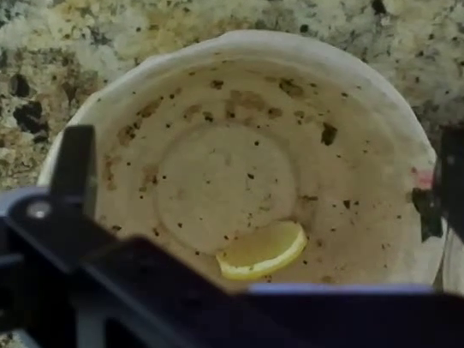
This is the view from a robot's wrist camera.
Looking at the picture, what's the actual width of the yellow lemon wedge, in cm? 2.5 cm
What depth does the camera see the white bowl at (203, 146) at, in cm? 35.9 cm
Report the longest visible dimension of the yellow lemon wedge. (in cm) 5.3 cm
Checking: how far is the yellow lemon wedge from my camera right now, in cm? 36.3 cm
